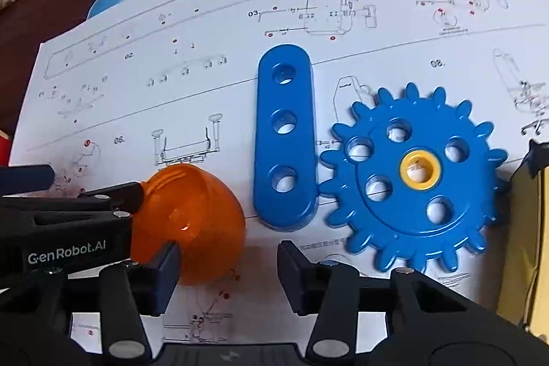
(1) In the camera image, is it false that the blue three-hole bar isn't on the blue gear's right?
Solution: no
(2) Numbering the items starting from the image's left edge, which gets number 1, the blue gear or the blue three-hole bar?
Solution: the blue three-hole bar
